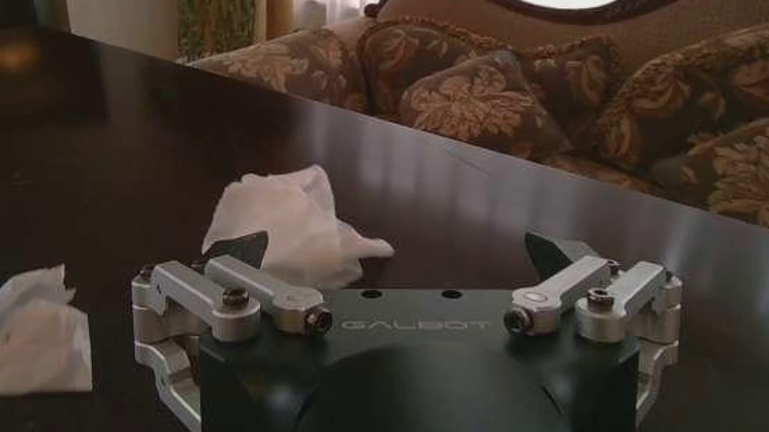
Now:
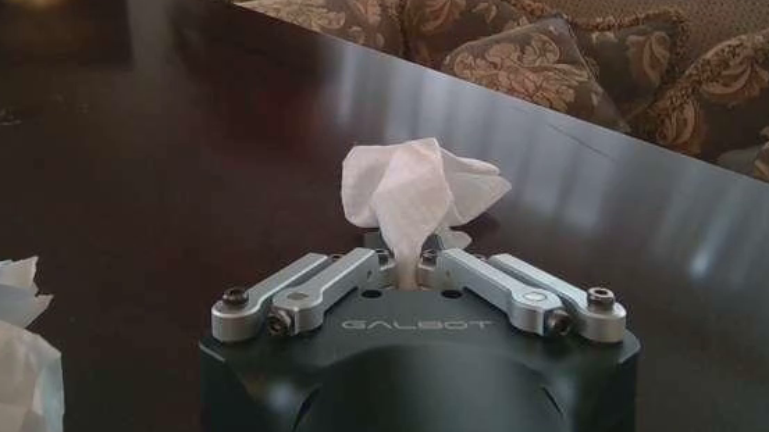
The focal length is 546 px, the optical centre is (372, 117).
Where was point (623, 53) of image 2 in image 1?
[563, 77]
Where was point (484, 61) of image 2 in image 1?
[438, 94]
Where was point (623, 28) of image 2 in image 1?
[562, 54]
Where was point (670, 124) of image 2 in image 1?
[610, 138]
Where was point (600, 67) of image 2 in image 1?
[544, 91]
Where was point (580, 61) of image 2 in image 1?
[525, 88]
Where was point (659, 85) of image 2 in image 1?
[599, 104]
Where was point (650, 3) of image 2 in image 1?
[585, 29]
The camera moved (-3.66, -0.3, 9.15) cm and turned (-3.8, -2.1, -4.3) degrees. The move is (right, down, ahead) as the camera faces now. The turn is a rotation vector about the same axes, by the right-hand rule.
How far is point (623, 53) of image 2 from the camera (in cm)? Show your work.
Same point in image 1: (563, 77)
Lens distortion: small
Corrected for the turn = (563, 77) rotated by (3.8, 2.1, 4.3) degrees = (591, 55)
Disparity in x = 591 - 623 = -32 px
Pixels from centre = 591 - 372 = 219 px
Depth = (focal length * move right - pixels from centre * move ahead) / disparity = (546 * (-3.66) - 219 * 9.15) / (-32) = (-1998.36 - 2003.85) / (-32) = -4002.21 / (-32) = 125.1 cm
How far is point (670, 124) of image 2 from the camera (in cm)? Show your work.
Same point in image 1: (610, 138)
Lens distortion: small
Corrected for the turn = (610, 138) rotated by (3.8, 2.1, 4.3) degrees = (633, 121)
Disparity in x = 633 - 670 = -37 px
Pixels from centre = 633 - 372 = 261 px
Depth = (focal length * move right - pixels from centre * move ahead) / disparity = (546 * (-3.66) - 261 * 9.15) / (-37) = (-1998.36 - 2388.15) / (-37) = -4386.51 / (-37) = 118.6 cm
